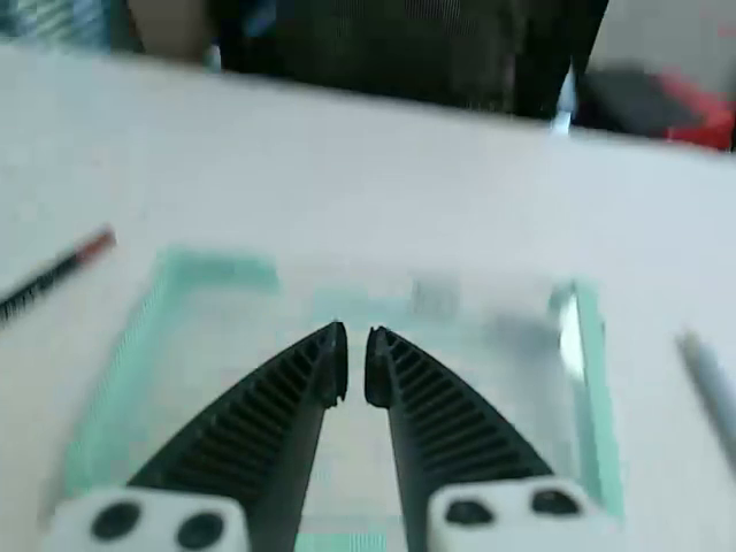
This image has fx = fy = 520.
Prompt: In terms of distance to the camera, which is greater: the surface at x=146, y=52 or the surface at x=565, y=63? Return JSON.
Response: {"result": "surface at x=146, y=52"}

Prompt: For this image, determine the depth of the surface at x=546, y=506. In cm, please. Return JSON.
Response: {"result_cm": 7.8}

Prompt: What's the range from the camera to the surface at x=482, y=522, in cm? Return JSON.
Response: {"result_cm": 7.4}

Prompt: Depth estimate for the surface at x=240, y=228, please. In cm, please. Return JSON.
Response: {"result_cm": 32.8}

Prompt: From the camera, how far is the surface at x=383, y=461, in cm? Return JSON.
Response: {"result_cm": 22.9}

Prompt: The surface at x=212, y=105: more than 30 cm from the lens or not? Return JSON.
Response: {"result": true}

Prompt: Could you work out the distance between the surface at x=240, y=228 and the surface at x=565, y=63, in cm? Return JSON.
Response: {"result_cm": 44.0}

